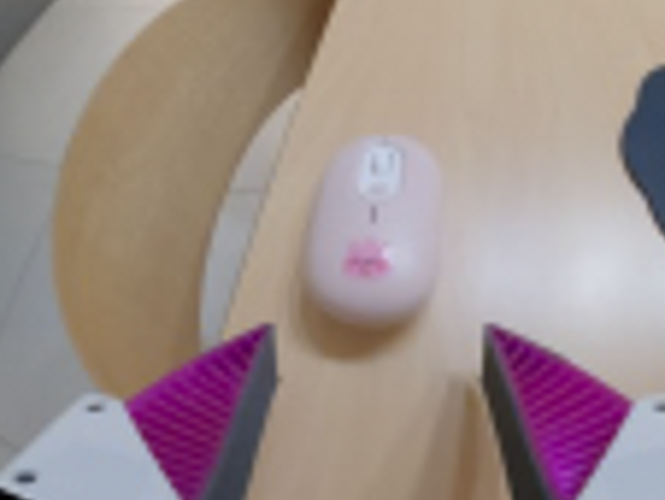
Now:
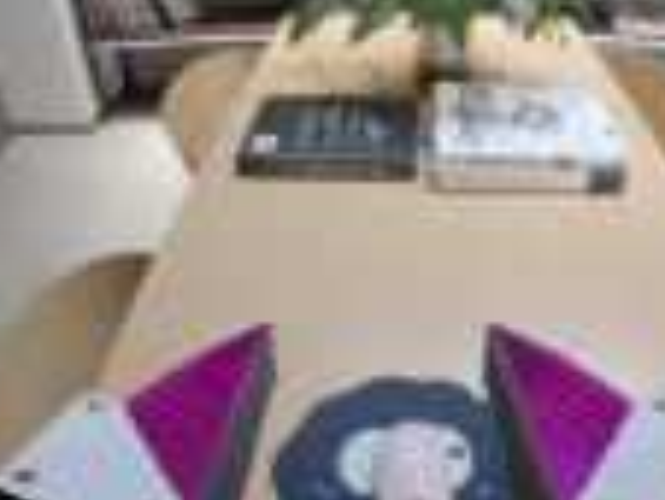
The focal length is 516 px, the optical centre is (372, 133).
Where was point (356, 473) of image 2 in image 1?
out of view
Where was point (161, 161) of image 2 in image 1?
out of view
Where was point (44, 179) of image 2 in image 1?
[117, 5]
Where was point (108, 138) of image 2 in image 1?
out of view
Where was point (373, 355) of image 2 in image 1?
out of view
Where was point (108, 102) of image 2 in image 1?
out of view
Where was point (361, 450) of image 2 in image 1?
out of view
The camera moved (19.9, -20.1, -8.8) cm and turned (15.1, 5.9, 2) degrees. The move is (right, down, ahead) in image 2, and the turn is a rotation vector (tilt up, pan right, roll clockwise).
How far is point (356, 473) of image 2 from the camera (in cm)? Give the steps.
In image 1: out of view, so can't triangulate
Depth ≈ 35.5 cm
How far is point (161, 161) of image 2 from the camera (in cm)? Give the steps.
In image 1: out of view, so can't triangulate
Depth ≈ 209.3 cm
